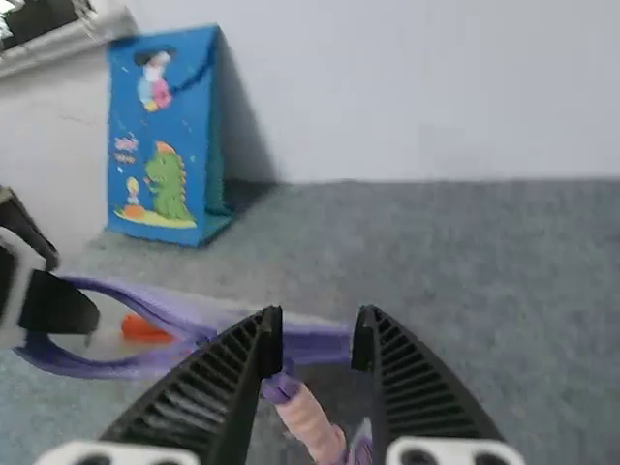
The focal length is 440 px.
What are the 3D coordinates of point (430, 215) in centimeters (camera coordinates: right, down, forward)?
(11.3, -1.8, 44.6)

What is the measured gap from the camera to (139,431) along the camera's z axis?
77 millimetres

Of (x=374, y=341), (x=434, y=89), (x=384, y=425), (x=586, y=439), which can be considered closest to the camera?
(x=384, y=425)

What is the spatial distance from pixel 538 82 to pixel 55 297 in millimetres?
405

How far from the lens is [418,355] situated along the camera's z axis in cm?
10.2

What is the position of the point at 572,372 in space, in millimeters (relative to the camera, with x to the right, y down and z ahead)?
(157, 87, 272)

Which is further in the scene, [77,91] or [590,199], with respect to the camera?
[77,91]

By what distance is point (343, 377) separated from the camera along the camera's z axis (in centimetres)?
32.2

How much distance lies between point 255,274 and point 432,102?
25.5 centimetres

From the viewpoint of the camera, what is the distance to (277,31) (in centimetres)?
48.1

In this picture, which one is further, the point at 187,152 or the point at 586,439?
the point at 187,152

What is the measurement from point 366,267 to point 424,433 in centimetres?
33.2

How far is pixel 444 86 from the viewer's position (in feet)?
1.423

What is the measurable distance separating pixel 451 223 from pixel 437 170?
0.295 feet

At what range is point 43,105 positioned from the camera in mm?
756

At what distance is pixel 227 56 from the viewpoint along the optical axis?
53.1 centimetres

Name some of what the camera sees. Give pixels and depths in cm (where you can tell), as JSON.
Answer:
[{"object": "blue gift bag", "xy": [174, 136], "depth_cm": 54.1}, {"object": "charm", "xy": [310, 430]}]

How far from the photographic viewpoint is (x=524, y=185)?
1.436 feet
